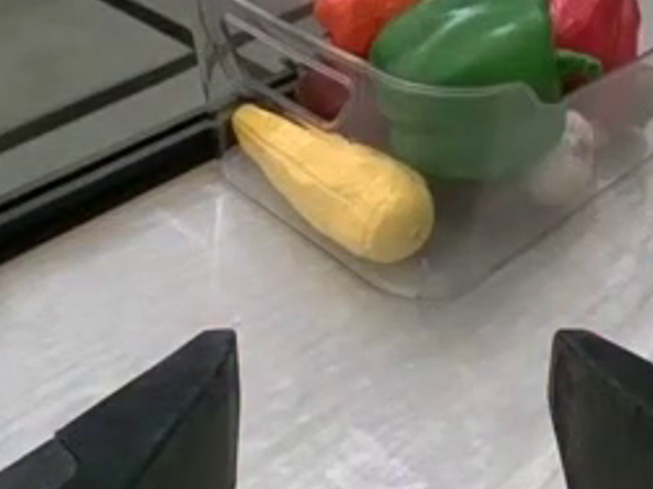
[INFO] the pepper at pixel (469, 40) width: 75 mm
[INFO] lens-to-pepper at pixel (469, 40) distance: 324 mm
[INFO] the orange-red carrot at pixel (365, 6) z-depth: 407 mm
